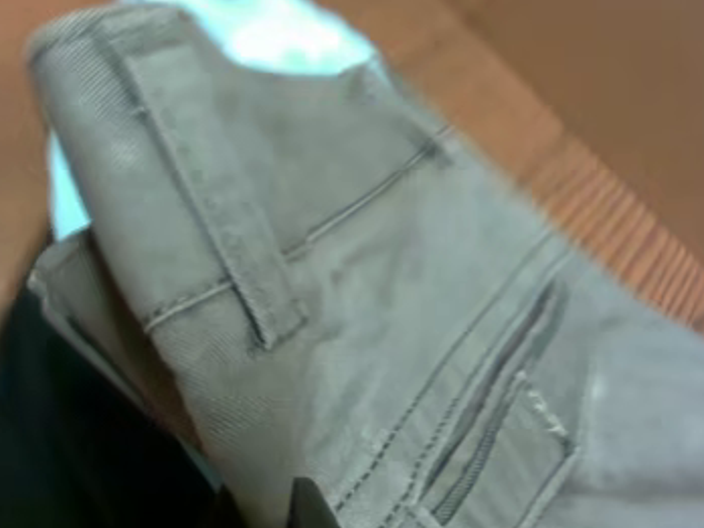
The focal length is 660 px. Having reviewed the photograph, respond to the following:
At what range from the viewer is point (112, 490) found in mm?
181

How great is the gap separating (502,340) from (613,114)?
20.0cm

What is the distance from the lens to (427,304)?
0.231m

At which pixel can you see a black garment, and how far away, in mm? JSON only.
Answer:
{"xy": [61, 500], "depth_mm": 179}

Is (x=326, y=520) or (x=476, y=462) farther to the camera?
(x=476, y=462)

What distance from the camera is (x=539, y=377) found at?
23.5cm

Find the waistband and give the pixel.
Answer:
(334, 136)

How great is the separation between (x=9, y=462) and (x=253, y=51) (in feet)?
0.640

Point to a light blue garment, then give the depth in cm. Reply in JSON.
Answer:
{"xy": [235, 21], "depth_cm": 29.4}

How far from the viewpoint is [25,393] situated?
0.187 m

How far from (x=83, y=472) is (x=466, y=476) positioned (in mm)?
115

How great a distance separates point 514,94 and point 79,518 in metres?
0.317

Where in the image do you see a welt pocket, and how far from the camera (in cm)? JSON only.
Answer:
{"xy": [496, 419], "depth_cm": 22.1}

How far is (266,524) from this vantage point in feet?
0.263

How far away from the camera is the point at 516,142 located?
0.366 meters

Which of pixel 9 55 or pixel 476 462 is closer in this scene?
pixel 476 462

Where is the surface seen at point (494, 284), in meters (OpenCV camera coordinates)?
(0.051, 0.007, 0.247)

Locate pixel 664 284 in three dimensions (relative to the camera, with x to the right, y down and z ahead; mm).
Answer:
(162, 11, 366)

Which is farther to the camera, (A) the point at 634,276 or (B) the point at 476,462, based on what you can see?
(A) the point at 634,276

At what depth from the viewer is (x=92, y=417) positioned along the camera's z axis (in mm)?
187

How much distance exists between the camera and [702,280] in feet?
1.257

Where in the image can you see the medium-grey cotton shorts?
(435, 318)
